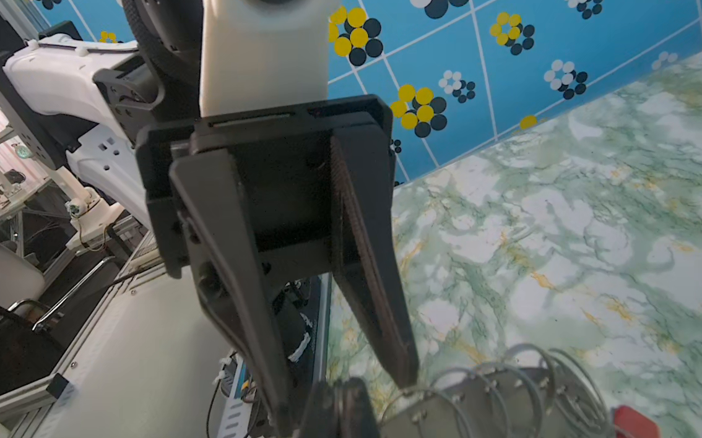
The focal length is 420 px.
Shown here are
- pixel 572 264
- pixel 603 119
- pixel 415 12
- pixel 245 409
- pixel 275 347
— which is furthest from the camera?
pixel 415 12

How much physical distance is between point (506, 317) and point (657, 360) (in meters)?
0.12

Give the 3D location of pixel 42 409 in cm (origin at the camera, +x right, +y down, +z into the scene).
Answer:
(-51.6, 29.3, 71.2)

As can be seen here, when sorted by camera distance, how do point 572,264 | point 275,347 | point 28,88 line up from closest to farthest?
point 275,347
point 28,88
point 572,264

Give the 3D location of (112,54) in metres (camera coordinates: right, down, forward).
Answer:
(-0.213, -0.138, 0.347)

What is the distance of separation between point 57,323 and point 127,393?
109.5 cm

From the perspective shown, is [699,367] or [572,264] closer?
[699,367]

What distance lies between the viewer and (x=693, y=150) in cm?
45.7

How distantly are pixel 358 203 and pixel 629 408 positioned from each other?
29.6 cm

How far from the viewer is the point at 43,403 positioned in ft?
2.35

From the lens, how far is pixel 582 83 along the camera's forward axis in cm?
67.0

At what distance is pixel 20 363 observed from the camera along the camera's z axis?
5.270 feet

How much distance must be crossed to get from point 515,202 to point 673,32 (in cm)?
38.8

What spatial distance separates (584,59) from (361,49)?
349 millimetres

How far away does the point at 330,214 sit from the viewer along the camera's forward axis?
0.18 meters

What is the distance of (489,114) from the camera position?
696 millimetres

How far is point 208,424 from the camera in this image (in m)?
0.50

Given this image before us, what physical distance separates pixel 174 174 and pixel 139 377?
609mm

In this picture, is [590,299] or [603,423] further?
[590,299]

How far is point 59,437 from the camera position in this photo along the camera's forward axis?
62.6 centimetres

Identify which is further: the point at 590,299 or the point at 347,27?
the point at 347,27

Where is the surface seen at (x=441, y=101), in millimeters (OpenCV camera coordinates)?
(151, -187, 684)

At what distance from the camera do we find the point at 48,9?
1.998 feet
